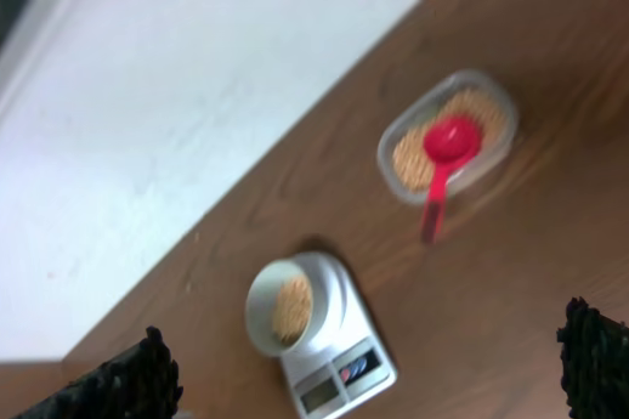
1. Distance of the scoop seen at (453,135) relative to the scale seen at (338,364)?
0.324 m
2. I need the width of the scale.
0.121 m
3. length the scale please
0.214 m
4. Quick one: depth of the scale?
0.514 m
